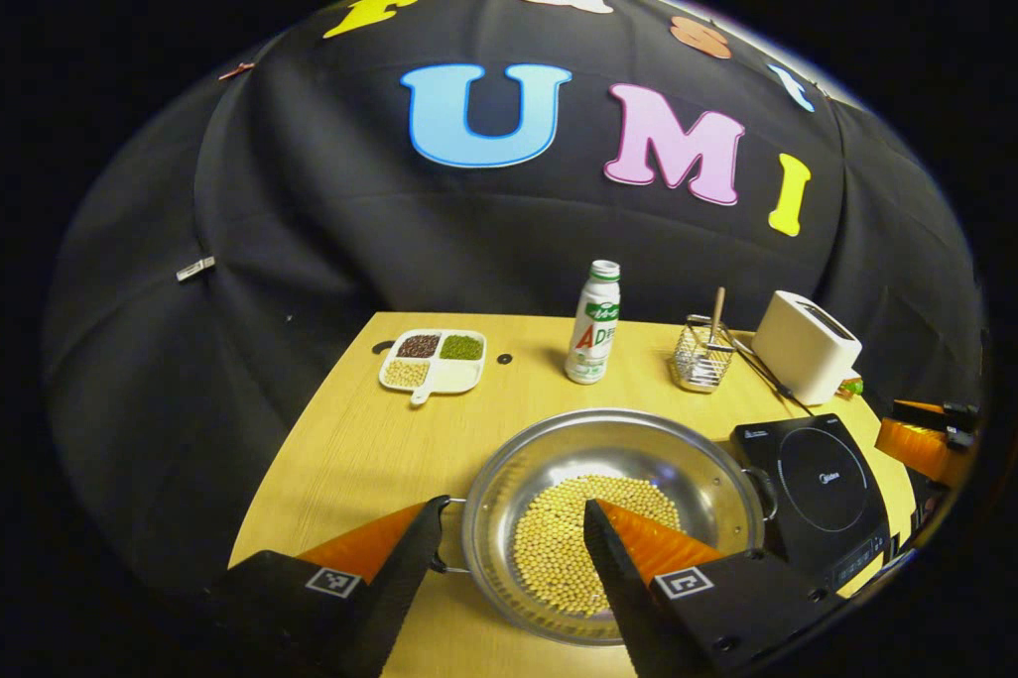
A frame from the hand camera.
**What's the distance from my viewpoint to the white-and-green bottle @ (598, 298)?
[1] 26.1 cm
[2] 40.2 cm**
[2] 40.2 cm

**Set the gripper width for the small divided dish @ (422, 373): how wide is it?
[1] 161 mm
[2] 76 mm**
[1] 161 mm

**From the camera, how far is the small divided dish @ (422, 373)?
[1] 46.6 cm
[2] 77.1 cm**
[1] 46.6 cm

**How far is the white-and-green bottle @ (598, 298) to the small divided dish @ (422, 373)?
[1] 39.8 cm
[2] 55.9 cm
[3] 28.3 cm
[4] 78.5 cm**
[3] 28.3 cm

